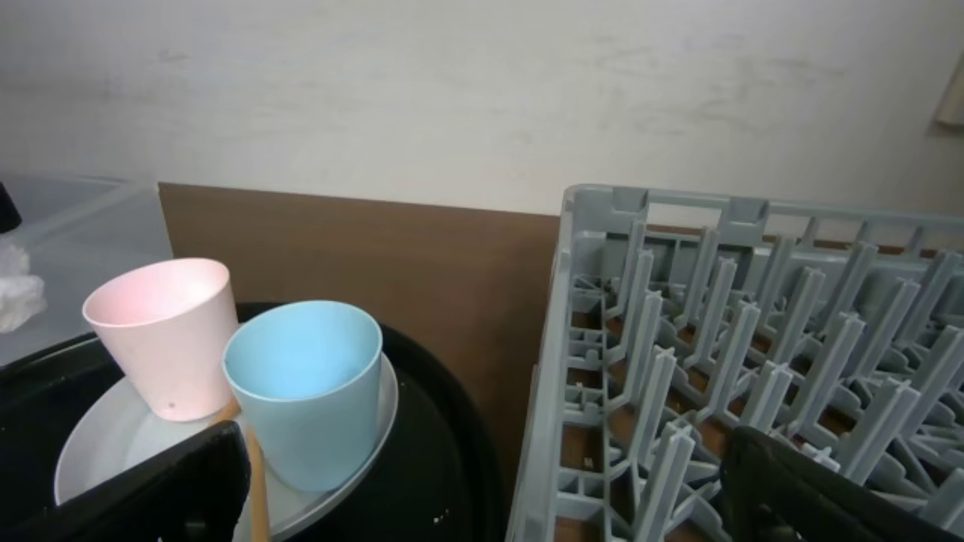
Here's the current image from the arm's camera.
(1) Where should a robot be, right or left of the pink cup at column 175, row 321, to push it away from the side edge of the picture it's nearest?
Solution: Left
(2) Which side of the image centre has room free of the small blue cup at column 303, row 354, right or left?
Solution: Right
